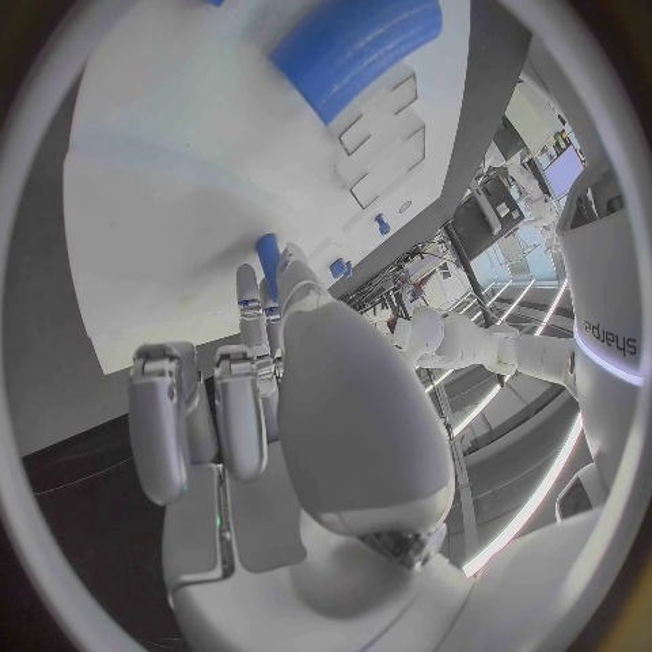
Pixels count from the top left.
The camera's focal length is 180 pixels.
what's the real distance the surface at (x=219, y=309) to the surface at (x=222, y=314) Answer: 0.020 metres
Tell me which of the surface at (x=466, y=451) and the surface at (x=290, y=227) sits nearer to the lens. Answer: The surface at (x=290, y=227)
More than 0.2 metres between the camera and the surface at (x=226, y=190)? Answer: No
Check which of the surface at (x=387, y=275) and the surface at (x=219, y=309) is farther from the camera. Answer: The surface at (x=387, y=275)
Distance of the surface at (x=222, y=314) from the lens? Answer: 0.217 metres
